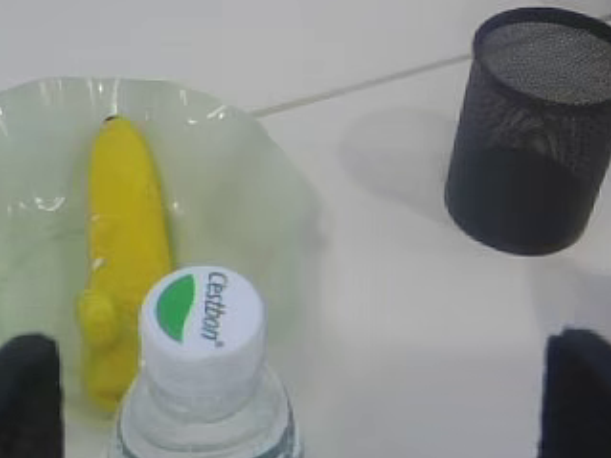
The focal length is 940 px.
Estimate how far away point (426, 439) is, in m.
0.415
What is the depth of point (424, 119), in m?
0.580
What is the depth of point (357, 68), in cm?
61.7
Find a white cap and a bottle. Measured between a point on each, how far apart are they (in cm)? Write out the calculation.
White cap: at (203, 315), depth ≈ 23.8 cm
Bottle: at (203, 455), depth ≈ 25.5 cm
Difference in the image plane ≈ 4.1 cm
Depth difference = 25.5 − 23.8 = 1.7 cm
Straight-line distance = √(difference in the image plane² + depth difference²) = √(4.1² + 1.7²) = 4.4 cm
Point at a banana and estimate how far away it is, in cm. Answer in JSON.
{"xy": [127, 234], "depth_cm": 44.3}
